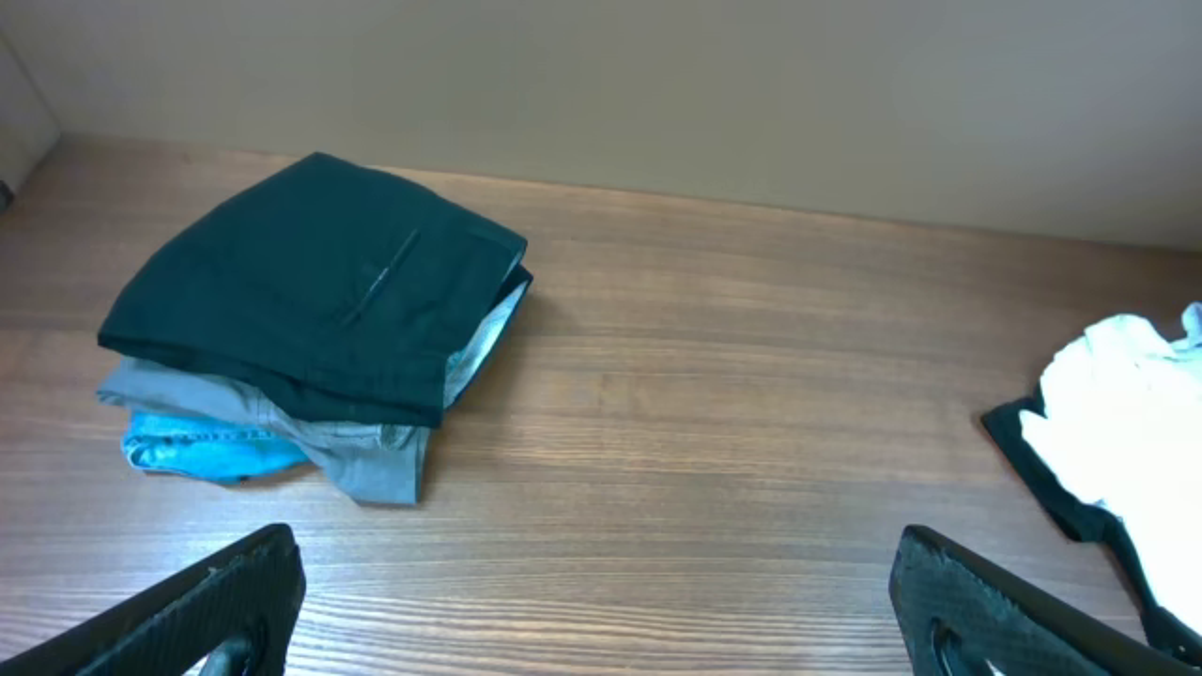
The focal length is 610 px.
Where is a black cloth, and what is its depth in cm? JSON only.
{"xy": [1082, 519], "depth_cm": 59.0}
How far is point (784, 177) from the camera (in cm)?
76.6
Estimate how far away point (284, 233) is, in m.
0.531
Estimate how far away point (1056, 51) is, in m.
0.621
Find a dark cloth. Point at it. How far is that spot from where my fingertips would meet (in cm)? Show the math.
Where the fingertips would meet: pixel (595, 555), depth ≈ 9.5 cm
Dark cloth: pixel (314, 297), depth ≈ 50.4 cm
Forward = object depth - fingertip depth = 50.4 - 9.5 = 40.9 cm
Right of the fingertips ≈ -23.8 cm
Down from the fingertips ≈ -6.9 cm
Total distance = √(forward² + right² + down²) = √(40.9² + (-23.8)² + (-6.9)²) = 47.8 cm
